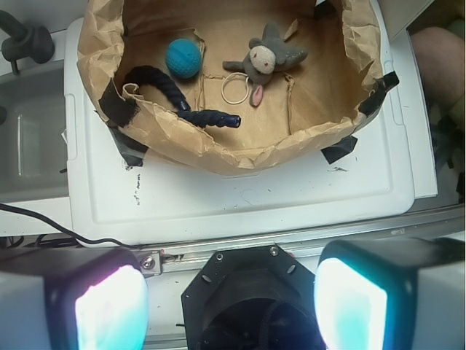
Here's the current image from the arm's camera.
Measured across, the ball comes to 3.9 cm.
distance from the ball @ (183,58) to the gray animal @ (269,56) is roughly 9.0 cm
